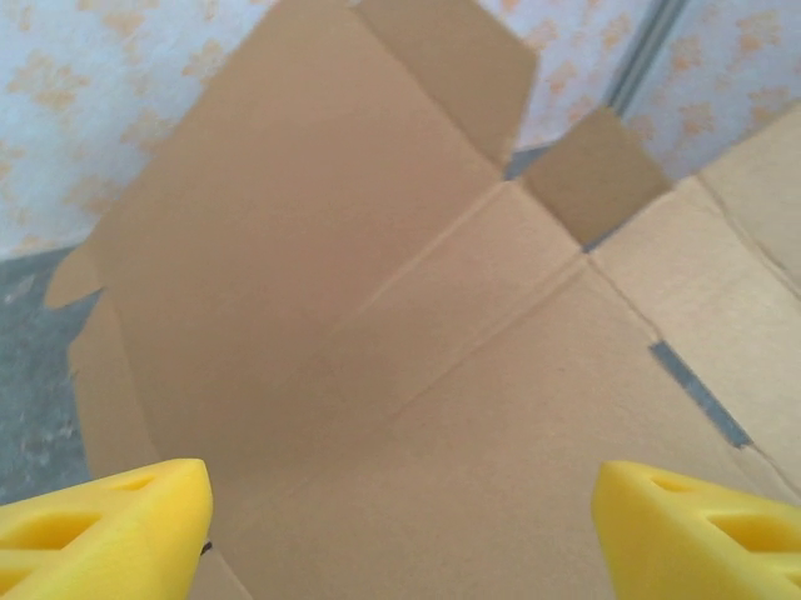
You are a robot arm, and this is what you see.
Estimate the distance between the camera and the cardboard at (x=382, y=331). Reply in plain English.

The cardboard at (x=382, y=331) appears at a camera distance of 24.6 centimeters.

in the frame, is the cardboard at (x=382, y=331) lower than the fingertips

No.

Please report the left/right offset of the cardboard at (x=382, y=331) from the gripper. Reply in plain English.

The arm's lateral step to align the jaws with the cardboard at (x=382, y=331) is 0.9 centimeters to the left.

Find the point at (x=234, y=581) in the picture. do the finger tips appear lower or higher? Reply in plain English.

The finger tips are higher in the picture.

